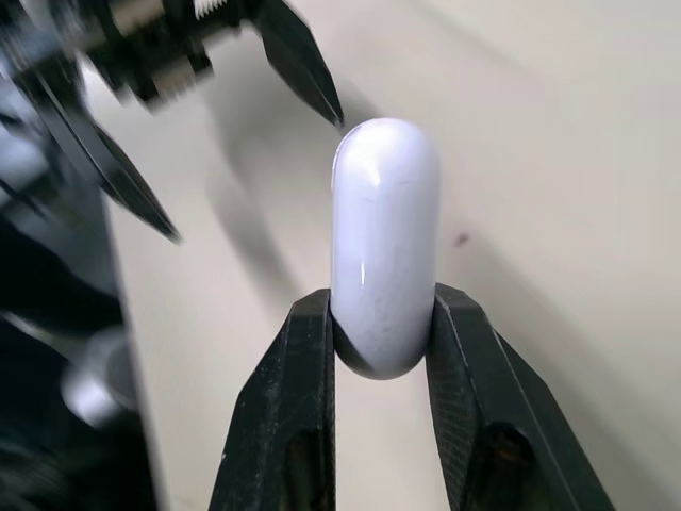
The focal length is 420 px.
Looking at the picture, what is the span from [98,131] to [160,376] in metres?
0.107

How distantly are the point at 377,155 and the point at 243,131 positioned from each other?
0.570ft

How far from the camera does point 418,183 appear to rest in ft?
0.244

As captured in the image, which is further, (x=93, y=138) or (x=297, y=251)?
(x=297, y=251)

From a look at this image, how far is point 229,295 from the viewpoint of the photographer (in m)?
0.192

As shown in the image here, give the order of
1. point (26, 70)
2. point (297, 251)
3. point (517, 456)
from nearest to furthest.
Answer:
1. point (517, 456)
2. point (26, 70)
3. point (297, 251)

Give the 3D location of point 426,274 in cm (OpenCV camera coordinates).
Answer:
(1.6, 0.3, 7.7)

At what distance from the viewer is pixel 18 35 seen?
0.137 meters

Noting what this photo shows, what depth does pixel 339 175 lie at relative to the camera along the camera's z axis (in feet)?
0.258

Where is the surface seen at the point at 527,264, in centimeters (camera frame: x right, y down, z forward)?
(7.1, 0.3, 15.8)

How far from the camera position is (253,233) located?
20.2cm

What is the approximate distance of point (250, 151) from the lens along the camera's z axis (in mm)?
223

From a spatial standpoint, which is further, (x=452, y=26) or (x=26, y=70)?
(x=452, y=26)

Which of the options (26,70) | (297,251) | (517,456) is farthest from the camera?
(297,251)

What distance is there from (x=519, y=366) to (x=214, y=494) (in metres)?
0.049

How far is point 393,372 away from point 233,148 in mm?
182

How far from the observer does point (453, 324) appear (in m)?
0.073

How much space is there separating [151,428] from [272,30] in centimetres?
17.6

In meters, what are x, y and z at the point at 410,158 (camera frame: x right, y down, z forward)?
(0.012, -0.018, 0.074)

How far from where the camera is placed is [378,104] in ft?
0.691

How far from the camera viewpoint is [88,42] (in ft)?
0.460

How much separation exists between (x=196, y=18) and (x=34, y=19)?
0.177 ft

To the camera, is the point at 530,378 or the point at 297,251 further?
the point at 297,251
